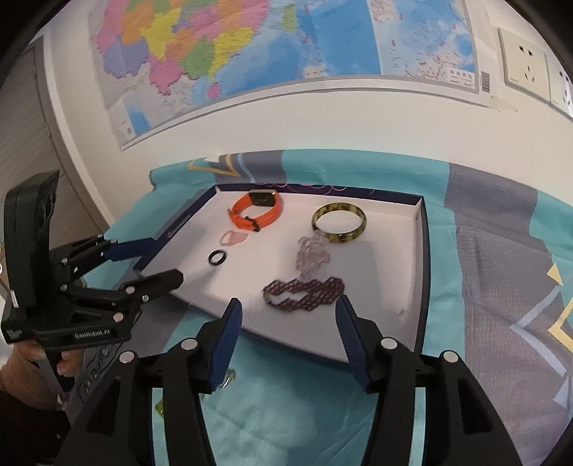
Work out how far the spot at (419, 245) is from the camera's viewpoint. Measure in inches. 7.3in
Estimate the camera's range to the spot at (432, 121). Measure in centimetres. 20.5cm
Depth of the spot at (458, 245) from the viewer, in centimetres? 18.0cm
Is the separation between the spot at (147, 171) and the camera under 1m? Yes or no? yes
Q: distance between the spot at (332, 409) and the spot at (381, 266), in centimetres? 13.1cm
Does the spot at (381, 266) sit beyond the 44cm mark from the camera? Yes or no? no
